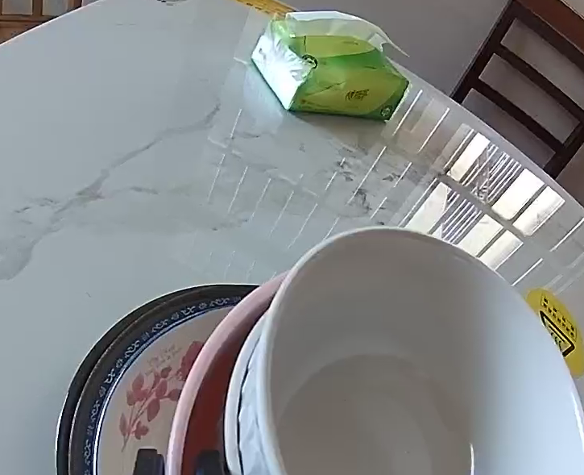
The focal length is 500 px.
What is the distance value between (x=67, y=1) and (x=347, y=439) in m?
1.330

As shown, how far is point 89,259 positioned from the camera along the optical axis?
0.281 metres

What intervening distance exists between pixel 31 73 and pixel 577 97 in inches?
46.48

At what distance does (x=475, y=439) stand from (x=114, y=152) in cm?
30.4

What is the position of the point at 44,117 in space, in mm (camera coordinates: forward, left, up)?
(348, 187, 102)

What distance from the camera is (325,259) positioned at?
0.440ft

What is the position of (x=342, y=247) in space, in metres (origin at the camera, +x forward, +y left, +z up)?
(0.138, -0.014, -0.003)

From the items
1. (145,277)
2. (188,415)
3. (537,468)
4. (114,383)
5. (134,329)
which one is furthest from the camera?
(145,277)

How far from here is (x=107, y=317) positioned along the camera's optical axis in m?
0.262

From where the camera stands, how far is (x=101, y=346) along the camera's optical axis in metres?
0.224

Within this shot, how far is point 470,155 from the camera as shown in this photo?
0.576 meters

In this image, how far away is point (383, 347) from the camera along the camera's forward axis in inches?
6.29

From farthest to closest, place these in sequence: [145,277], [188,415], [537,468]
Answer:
[145,277] → [537,468] → [188,415]

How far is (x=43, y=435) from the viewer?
0.675 feet

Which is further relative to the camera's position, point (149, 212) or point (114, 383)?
point (149, 212)

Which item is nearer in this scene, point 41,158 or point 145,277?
point 145,277

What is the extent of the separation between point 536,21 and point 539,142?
31.2cm

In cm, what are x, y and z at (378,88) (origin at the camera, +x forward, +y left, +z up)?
(48.4, -9.2, 15.2)

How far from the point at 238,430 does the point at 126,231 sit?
0.228m

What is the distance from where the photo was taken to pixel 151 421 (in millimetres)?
212

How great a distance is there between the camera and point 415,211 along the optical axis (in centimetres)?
44.4

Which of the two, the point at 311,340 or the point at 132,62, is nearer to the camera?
the point at 311,340

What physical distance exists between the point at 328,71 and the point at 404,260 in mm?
343
